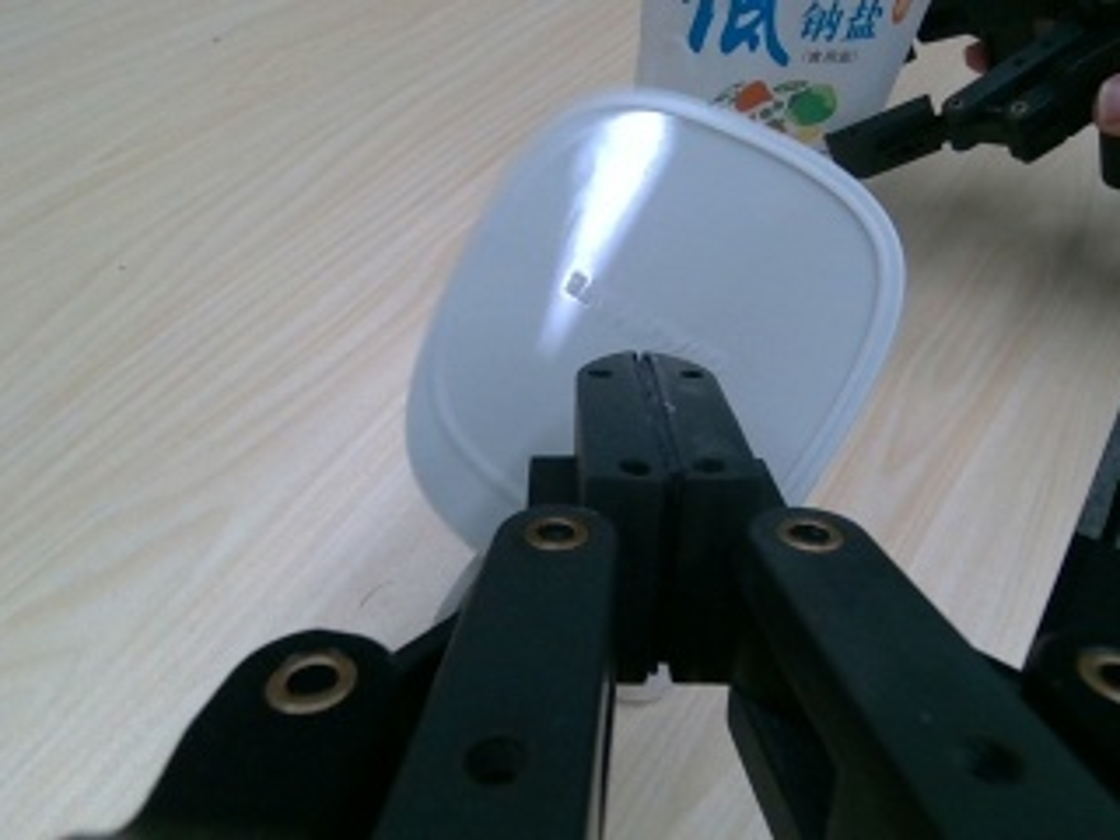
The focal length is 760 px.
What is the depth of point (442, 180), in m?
0.360
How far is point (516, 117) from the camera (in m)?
0.394
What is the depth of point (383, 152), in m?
0.369
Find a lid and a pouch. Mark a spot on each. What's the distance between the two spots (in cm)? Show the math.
Lid: at (670, 299), depth ≈ 14.3 cm
Pouch: at (775, 54), depth ≈ 26.6 cm
Gap in the image plane ≈ 11.7 cm
Depth gap = 26.6 − 14.3 = 12.3 cm
Distance = √(gap in the image plane² + depth gap²) = √(11.7² + 12.3²) = 17.0 cm
